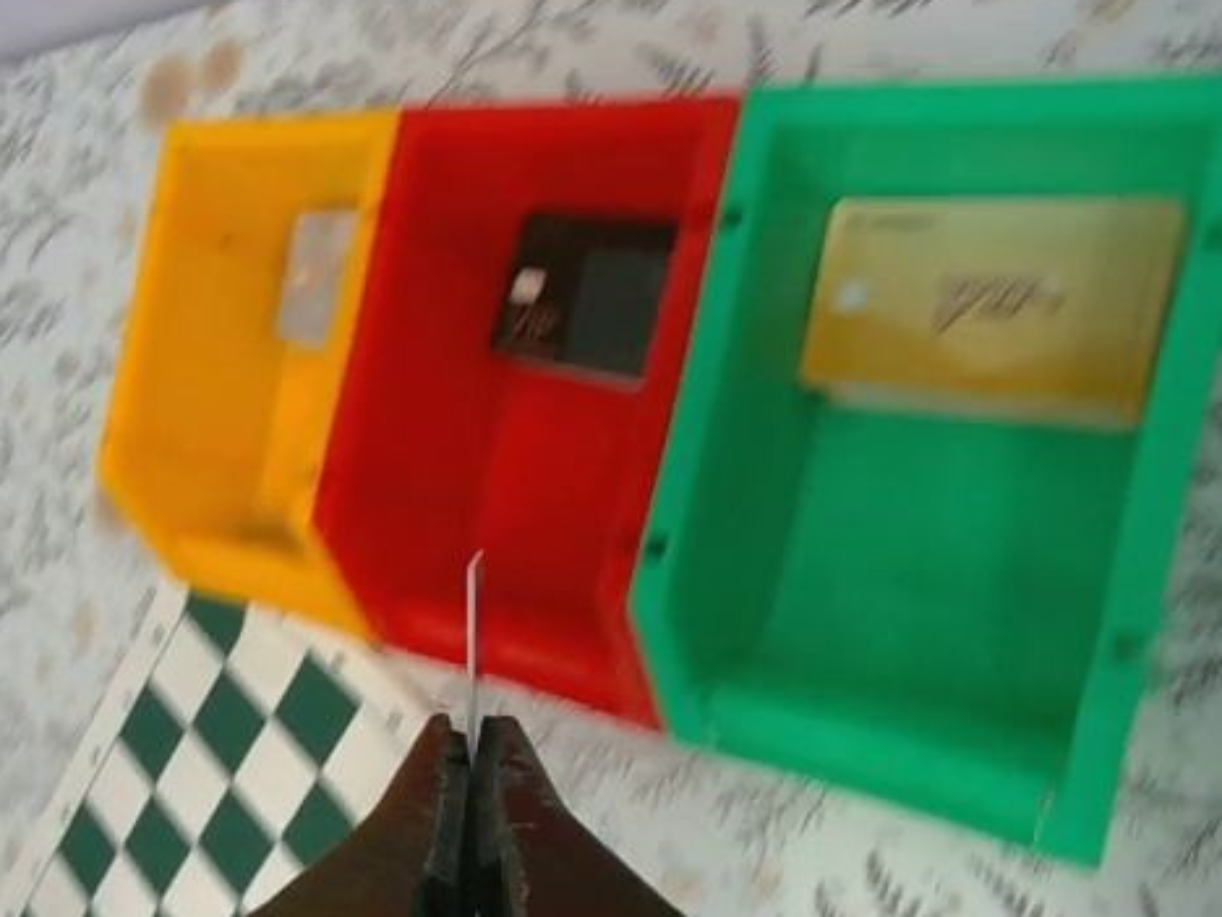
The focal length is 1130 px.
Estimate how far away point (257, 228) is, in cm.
45.9
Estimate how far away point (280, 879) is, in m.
0.475
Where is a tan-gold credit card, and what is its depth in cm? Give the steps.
Pixel: (988, 296)
Endpoints: (983, 414), (999, 198)
Span in pixels = √((999 - 983)² + (414 - 198)²) = 217 px
Actual span ≈ 5.8 cm
Distance = focal length × actual span / span in pixels = 1130 × 5.8 / 217 = 30.2 cm
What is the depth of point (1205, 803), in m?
0.294
